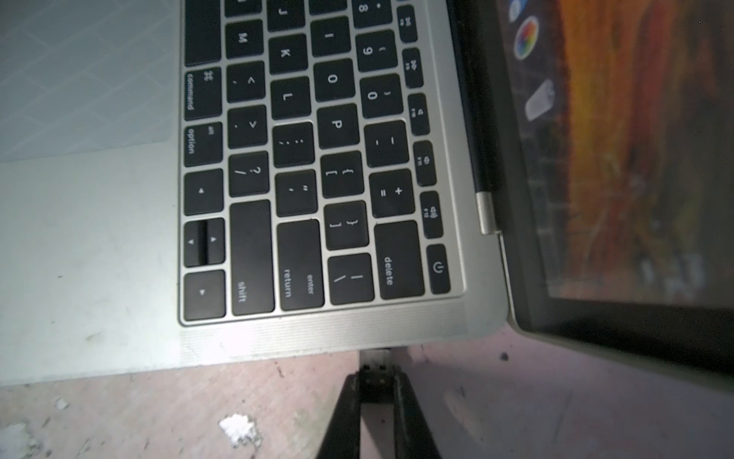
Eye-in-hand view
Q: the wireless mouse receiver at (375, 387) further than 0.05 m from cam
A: Yes
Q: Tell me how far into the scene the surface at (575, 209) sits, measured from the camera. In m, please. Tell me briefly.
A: Approximately 0.068 m.
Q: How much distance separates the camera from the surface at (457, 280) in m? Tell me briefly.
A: 0.096 m or so.
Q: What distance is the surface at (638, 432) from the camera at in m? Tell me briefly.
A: Estimated at 0.095 m.
